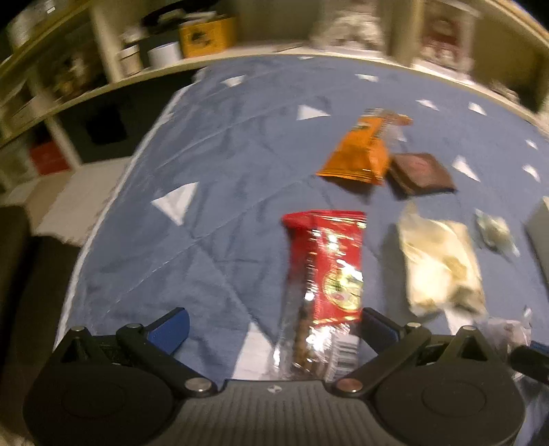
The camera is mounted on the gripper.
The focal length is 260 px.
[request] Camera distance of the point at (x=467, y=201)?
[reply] approx. 21.3 centimeters
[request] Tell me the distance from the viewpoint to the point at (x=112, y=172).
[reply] approx. 64.8 centimeters
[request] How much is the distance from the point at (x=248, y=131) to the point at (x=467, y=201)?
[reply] approx. 24.7 centimeters
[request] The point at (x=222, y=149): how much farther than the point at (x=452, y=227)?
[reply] approx. 7.0 centimeters
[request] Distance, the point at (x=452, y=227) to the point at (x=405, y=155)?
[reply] approx. 10.0 centimeters
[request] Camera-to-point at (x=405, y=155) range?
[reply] approx. 22.3 centimeters
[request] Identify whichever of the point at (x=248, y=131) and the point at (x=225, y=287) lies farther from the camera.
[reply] the point at (x=248, y=131)
